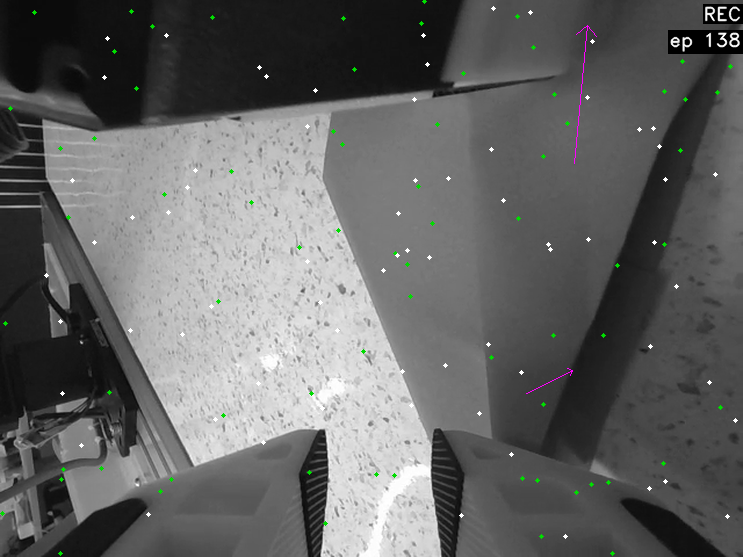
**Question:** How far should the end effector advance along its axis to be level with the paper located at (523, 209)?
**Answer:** 3 cm

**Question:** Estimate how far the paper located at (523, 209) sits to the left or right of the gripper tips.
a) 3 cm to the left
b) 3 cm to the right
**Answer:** b

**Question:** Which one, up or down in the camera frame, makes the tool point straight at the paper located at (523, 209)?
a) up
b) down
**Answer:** a

